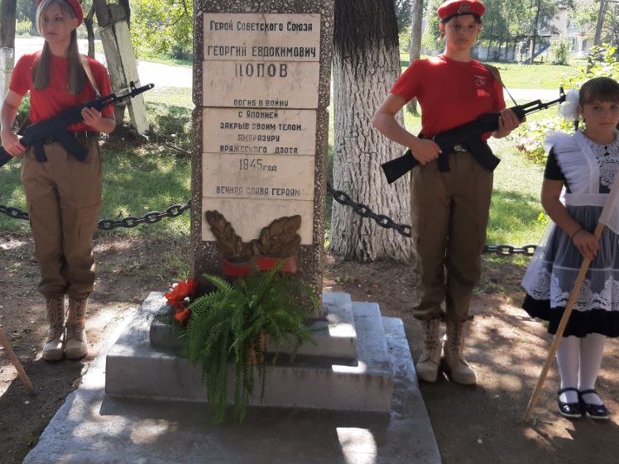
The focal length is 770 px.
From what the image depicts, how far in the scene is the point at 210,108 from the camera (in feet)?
13.3

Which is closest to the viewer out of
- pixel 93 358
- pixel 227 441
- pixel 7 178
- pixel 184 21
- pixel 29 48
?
pixel 227 441

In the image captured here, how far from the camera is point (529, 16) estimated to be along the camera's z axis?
57870 mm

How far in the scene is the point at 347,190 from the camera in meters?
6.59

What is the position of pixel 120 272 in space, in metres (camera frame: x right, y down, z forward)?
(-1.62, 0.35, 6.58)

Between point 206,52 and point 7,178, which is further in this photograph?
point 7,178

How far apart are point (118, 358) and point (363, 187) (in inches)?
121

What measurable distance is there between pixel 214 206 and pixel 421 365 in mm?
1512

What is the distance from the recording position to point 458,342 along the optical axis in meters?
4.50

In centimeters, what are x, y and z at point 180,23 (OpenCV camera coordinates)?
(-276, -448, 1623)

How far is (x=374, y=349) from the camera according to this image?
436 centimetres

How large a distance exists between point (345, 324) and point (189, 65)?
4031 centimetres

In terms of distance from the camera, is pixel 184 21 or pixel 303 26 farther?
pixel 184 21

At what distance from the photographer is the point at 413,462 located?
11.9 ft

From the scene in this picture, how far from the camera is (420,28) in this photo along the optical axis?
68.8 feet

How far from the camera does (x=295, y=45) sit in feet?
13.0

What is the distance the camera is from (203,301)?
3936 mm

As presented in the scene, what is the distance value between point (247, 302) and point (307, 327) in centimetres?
41

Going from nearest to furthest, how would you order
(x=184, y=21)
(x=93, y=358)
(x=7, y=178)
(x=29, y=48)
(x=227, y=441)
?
1. (x=227, y=441)
2. (x=93, y=358)
3. (x=7, y=178)
4. (x=184, y=21)
5. (x=29, y=48)

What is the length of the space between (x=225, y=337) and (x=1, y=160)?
6.62ft

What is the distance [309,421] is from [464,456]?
756mm

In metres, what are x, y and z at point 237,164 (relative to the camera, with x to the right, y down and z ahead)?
(-0.39, -0.37, 4.13)

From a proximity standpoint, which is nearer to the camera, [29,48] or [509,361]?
[509,361]
